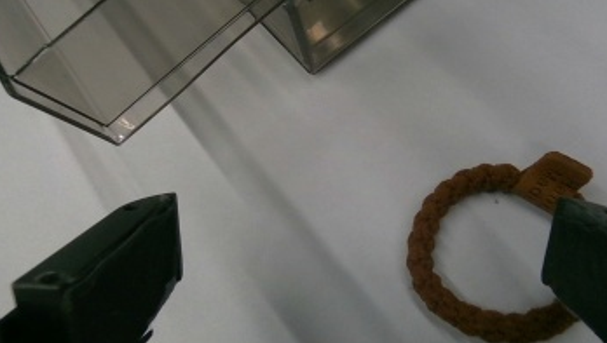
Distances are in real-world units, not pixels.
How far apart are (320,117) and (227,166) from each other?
0.036 m

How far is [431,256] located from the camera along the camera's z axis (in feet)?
0.363

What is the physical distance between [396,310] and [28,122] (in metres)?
0.158

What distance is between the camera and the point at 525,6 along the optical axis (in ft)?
0.427

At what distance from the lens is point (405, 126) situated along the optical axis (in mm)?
126

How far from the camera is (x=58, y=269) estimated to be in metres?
0.055

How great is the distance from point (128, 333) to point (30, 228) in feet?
0.345

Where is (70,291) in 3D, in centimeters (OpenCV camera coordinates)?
(-3.1, 1.6, 5.2)

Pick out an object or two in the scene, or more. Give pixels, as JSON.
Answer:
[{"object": "brown braided ring", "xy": [477, 251]}]

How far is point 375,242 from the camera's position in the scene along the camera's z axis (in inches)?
4.57

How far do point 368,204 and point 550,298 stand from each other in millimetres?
57

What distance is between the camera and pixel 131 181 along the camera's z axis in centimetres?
13.9

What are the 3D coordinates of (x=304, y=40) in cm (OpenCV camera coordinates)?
(0.0, -4.1, 11.8)

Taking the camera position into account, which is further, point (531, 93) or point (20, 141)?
point (20, 141)

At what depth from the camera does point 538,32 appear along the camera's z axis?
0.126 metres

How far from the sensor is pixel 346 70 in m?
0.136

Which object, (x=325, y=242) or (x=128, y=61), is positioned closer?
(x=128, y=61)

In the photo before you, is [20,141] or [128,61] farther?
[20,141]
